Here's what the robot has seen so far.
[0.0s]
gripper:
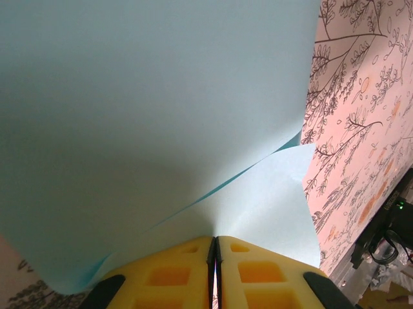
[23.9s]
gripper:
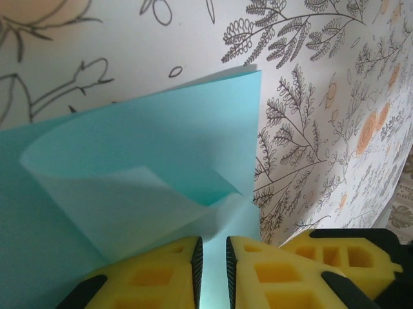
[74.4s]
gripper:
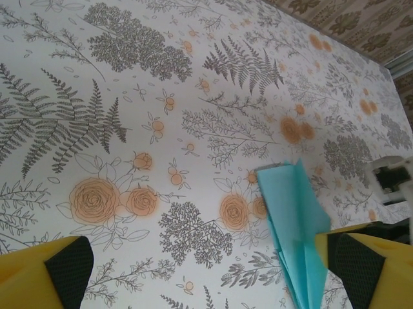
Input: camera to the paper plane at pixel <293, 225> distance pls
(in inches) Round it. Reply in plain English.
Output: About 13 inches.
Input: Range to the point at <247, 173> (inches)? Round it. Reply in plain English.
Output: The point at <247, 173> sits about 12 inches away.
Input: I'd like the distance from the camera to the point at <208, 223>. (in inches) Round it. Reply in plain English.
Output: Around 10 inches.
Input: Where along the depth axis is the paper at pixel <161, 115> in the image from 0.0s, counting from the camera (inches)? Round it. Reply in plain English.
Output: About 2 inches from the camera.
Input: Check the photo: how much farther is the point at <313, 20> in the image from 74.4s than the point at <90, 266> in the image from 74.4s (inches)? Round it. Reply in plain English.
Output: Around 19 inches deeper.
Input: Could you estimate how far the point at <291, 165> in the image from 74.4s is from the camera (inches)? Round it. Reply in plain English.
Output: Looks like 14 inches.
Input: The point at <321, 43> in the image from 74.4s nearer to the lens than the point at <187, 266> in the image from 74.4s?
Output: no
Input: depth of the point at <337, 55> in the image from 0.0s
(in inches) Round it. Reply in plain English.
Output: Estimated at 4 inches.
